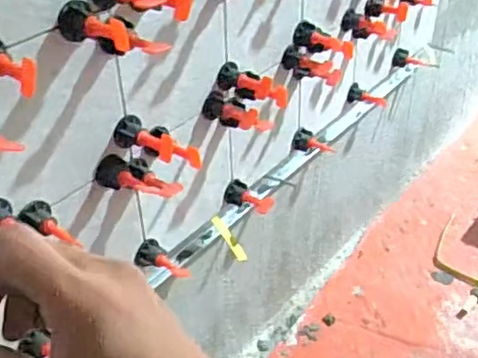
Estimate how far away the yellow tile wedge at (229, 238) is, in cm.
77.4
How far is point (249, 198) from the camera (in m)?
0.76
